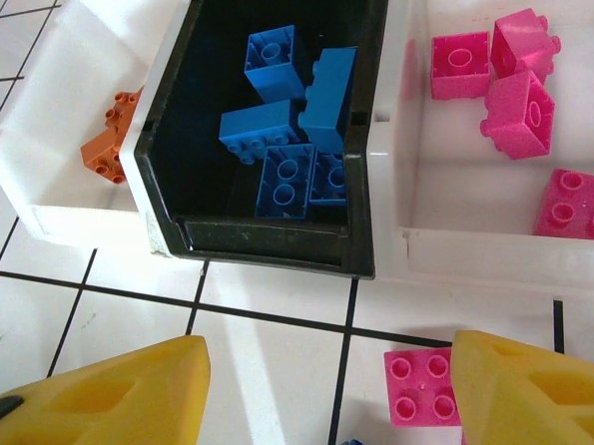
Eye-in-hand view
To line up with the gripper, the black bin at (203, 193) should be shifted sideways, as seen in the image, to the right.
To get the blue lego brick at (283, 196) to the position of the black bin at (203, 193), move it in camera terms 4.9 centimeters to the left, 0.2 centimeters up and 0.7 centimeters forward.
